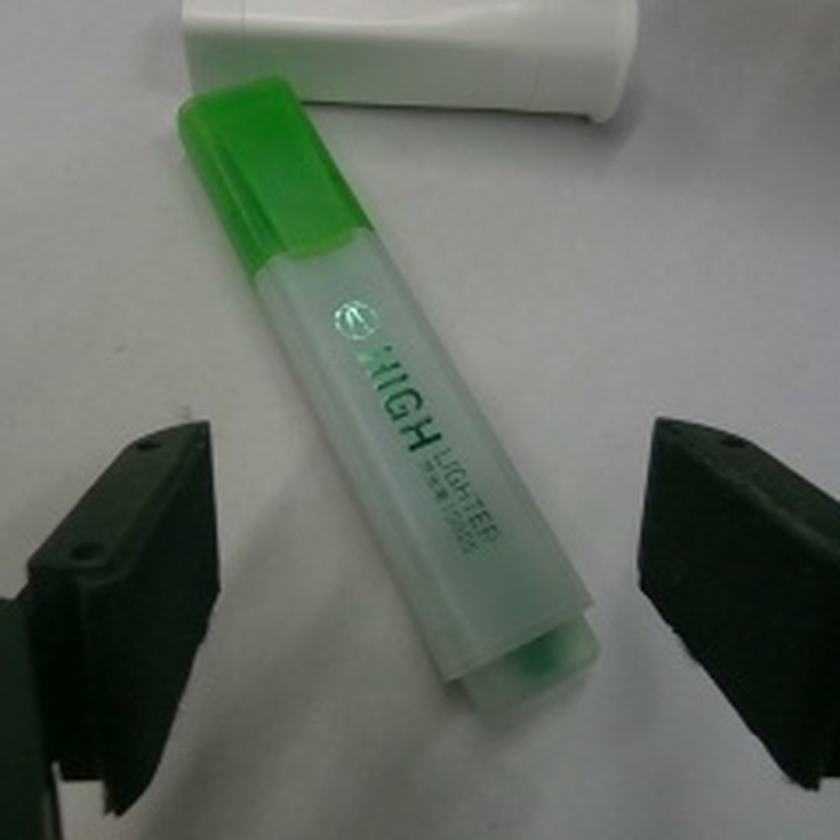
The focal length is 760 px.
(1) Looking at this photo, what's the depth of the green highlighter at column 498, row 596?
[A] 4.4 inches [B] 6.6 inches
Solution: [A]
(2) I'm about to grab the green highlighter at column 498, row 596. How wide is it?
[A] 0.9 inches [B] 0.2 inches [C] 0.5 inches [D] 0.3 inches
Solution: [A]
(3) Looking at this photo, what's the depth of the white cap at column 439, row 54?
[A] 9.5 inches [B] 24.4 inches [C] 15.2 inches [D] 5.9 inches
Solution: [D]
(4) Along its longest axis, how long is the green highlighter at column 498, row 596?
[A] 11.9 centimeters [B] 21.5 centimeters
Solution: [A]
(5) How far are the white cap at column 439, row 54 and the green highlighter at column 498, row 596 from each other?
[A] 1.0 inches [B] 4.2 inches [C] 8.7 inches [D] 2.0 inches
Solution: [B]
